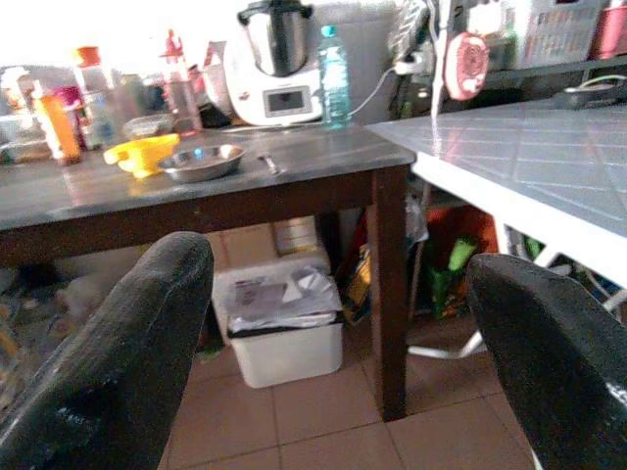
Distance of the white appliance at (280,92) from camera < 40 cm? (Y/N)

N

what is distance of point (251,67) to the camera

103.9 cm

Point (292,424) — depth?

103.9 cm

